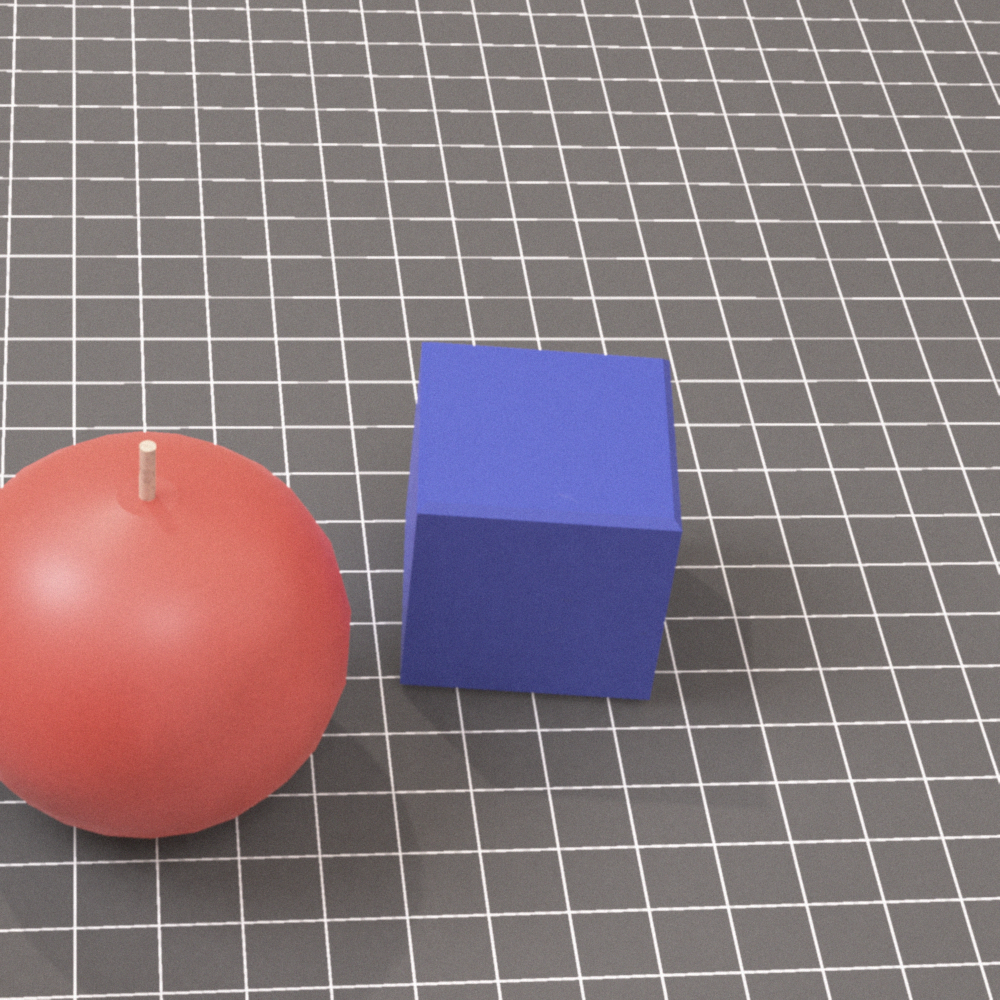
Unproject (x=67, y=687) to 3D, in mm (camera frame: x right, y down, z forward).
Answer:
(-64, 28, 400)

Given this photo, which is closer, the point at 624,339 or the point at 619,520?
the point at 619,520

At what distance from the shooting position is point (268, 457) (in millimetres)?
508

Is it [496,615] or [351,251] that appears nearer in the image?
[496,615]

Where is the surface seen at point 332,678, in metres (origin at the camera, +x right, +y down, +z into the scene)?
(-0.026, 0.028, 0.420)

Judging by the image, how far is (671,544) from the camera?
1.456 ft

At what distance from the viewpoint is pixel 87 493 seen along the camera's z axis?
0.41m

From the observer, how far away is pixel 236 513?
41.2 cm

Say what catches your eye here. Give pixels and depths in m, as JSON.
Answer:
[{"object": "cube", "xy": [539, 521], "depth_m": 0.440}]

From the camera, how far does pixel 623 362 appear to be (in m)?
0.47

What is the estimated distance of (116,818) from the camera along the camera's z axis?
41.3 cm

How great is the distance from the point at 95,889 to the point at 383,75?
23.8 centimetres

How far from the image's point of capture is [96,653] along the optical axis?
0.40m

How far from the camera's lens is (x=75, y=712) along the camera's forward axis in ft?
1.31

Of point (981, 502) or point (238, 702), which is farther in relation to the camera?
point (981, 502)

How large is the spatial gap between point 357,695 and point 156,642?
73mm

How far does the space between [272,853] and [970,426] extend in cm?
17.7

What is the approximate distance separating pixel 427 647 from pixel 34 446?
0.09 m
